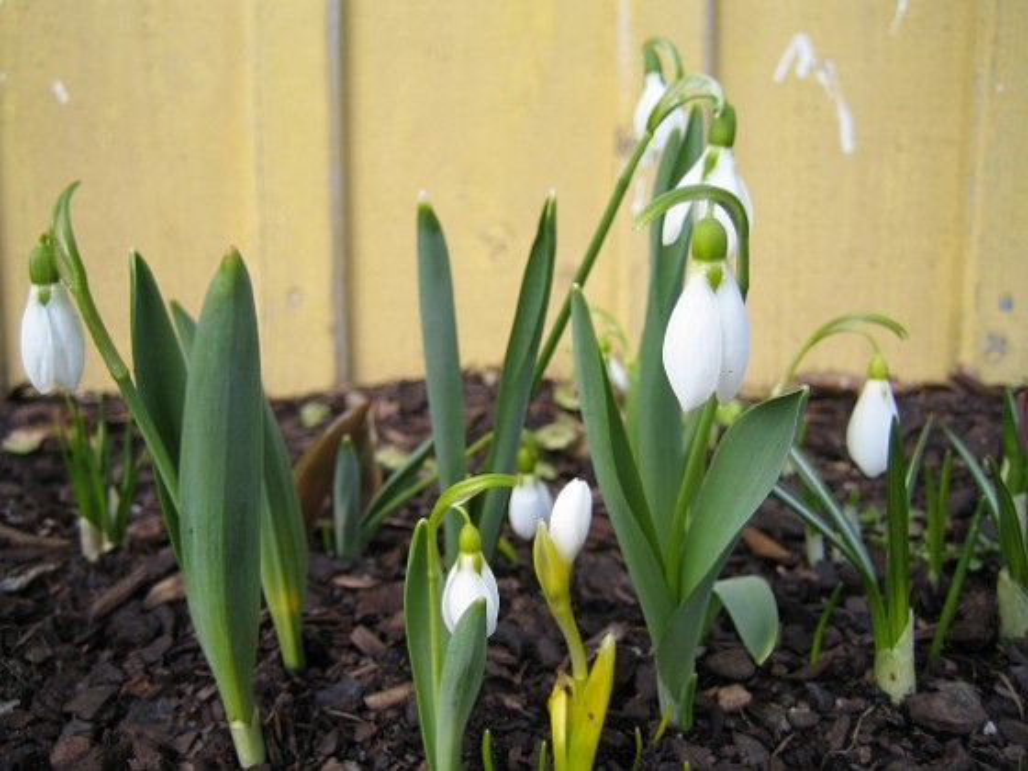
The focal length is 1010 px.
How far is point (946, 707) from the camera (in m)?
0.25
